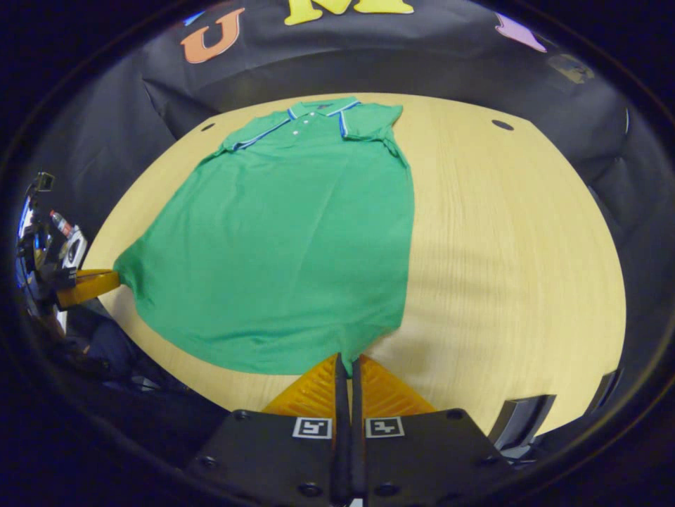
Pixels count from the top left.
> Along the viewing direction, how far away is point (x=171, y=353), in m? No need to be exact. Number only.
0.17
> Any idea how far point (x=303, y=420) is from point (x=474, y=257), in m? No need to be exact. Number only.
0.20
> Which object, point (x=357, y=422) or point (x=487, y=196), has more distance to the camera?
point (x=487, y=196)
> So how far away from us is point (x=303, y=420) in this picture, in m? No need to be exact. Number only.
0.06
> Kindly provide the distance between point (x=444, y=230) and point (x=254, y=182). Give it in m. No need to be exact. Number only.
0.26
> Tell me the distance from the viewpoint to point (x=254, y=182). Give it in m. No need to be exact. Number only.
0.29
> the depth at point (x=444, y=230), in m? No need to be exact. Number only.
0.21
